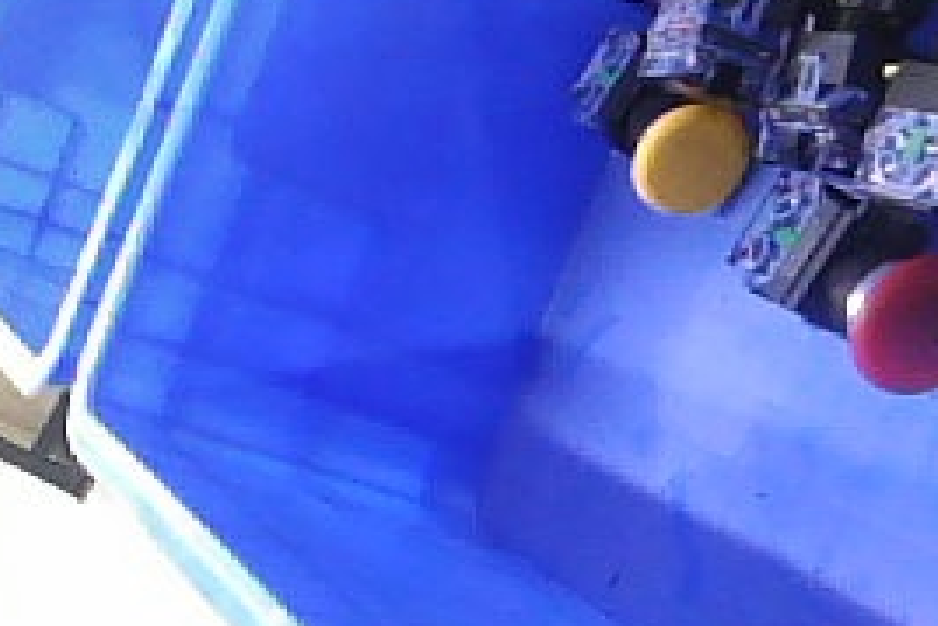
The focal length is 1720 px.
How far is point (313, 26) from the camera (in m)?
0.579
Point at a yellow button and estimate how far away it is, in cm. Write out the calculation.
Position in the image: (691, 155)
Edge pixels: (693, 106), (693, 215)
Span in pixels = 215 − 106 = 109 px
Physical span ≈ 3.5 cm
Distance from the camera = focal length × physical span / span in pixels = 1720 × 3.5 / 109 = 55.2 cm
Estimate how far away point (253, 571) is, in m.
0.435
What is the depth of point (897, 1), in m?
0.480
